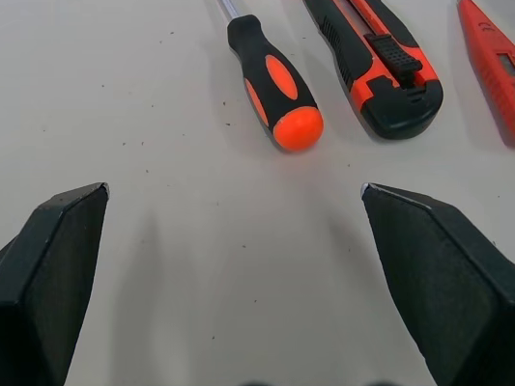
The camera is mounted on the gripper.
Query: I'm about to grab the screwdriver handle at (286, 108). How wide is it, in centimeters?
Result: Approx. 2.3 cm.
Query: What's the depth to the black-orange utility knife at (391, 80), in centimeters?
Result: Approx. 16.8 cm.
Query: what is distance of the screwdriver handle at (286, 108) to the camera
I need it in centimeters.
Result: Approx. 15.6 cm.
